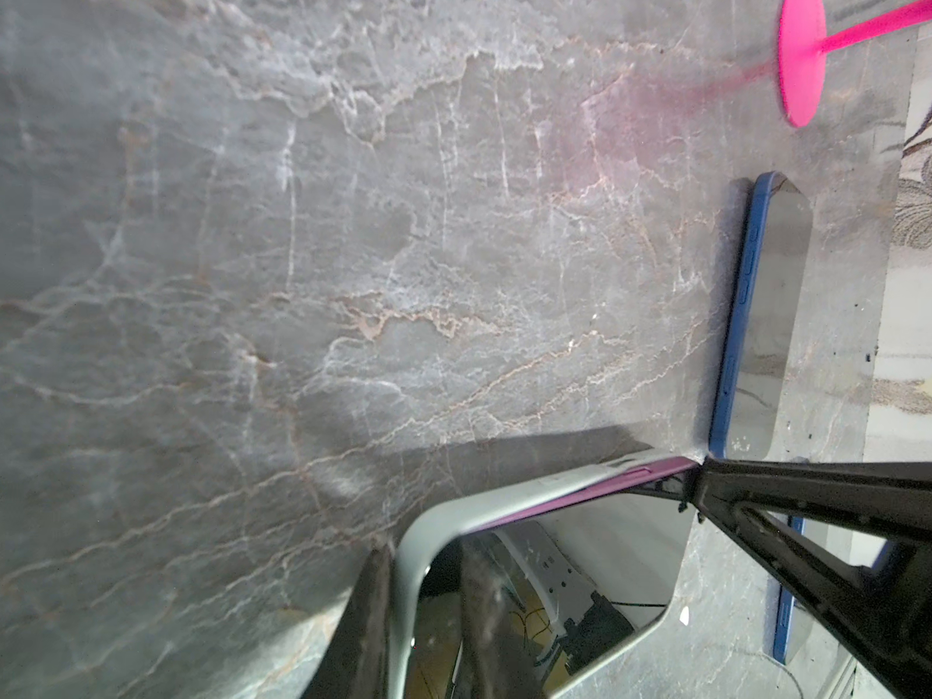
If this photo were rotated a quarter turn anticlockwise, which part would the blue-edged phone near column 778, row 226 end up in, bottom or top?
top
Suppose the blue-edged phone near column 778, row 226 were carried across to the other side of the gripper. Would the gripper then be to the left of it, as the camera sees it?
no
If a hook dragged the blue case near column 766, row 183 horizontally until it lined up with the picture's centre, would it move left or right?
left
